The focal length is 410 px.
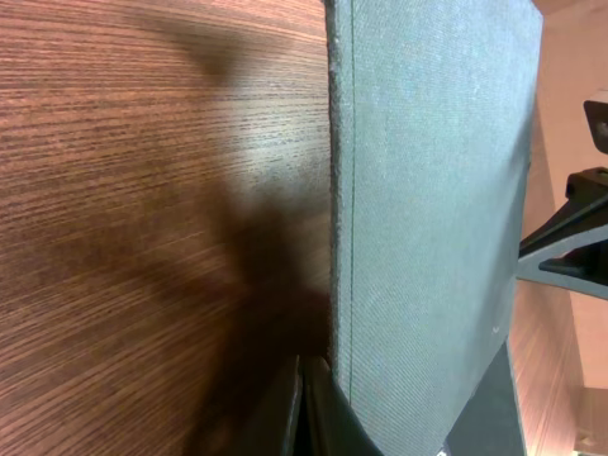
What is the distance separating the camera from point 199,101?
197 mm

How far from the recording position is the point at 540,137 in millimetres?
786

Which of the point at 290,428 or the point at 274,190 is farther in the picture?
the point at 274,190

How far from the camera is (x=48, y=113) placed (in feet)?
0.483

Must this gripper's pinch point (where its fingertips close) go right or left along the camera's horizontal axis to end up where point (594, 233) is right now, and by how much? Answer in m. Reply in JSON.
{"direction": "right", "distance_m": 0.168}

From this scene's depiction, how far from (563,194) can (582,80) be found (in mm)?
212

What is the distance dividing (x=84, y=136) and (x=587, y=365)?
1023 mm

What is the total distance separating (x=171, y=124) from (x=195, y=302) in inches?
3.15

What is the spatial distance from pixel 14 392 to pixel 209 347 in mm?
75

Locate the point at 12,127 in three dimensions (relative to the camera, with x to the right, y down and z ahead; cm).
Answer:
(-9.9, -3.4, 13.8)

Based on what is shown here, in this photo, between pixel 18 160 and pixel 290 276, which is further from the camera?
pixel 290 276

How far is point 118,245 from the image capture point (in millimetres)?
161

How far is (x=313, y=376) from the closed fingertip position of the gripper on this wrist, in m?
0.016

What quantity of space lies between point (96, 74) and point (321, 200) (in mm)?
140

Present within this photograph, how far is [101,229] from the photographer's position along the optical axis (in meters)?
0.157

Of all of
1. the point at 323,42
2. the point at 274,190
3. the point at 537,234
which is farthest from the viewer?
the point at 323,42

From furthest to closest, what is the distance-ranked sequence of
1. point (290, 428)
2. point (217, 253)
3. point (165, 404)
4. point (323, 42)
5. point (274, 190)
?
1. point (323, 42)
2. point (274, 190)
3. point (217, 253)
4. point (165, 404)
5. point (290, 428)

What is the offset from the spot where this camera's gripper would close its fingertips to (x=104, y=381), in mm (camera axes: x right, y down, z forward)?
(-74, 23, 56)

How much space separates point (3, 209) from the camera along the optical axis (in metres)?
0.134

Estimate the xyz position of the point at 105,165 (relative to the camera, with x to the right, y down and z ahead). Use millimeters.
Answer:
(-77, -24, 160)

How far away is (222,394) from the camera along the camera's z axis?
0.189m

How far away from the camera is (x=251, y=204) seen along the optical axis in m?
0.215

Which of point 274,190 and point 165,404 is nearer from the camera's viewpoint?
point 165,404

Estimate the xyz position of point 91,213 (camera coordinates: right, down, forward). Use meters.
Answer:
(-0.080, -0.005, 0.154)

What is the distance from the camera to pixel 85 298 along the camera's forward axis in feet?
0.491

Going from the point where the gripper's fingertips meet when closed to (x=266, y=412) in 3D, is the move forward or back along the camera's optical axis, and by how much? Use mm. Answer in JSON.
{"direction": "back", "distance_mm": 29}
